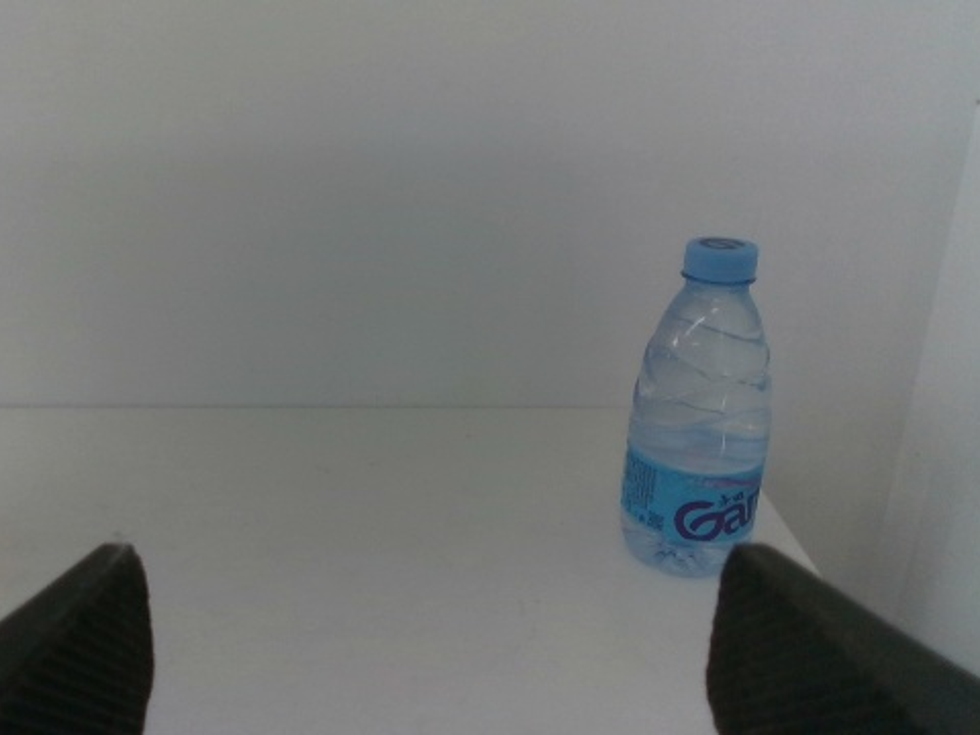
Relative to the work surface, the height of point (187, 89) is 21.7 cm.
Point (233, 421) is 0.0 cm above the work surface.
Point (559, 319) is 6.8 cm above the work surface.
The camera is 26.3 cm above the work surface.
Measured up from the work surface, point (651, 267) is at 10.5 cm.
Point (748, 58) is 23.8 cm above the work surface.
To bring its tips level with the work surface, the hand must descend 19.1 cm.
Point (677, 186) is 16.0 cm above the work surface.
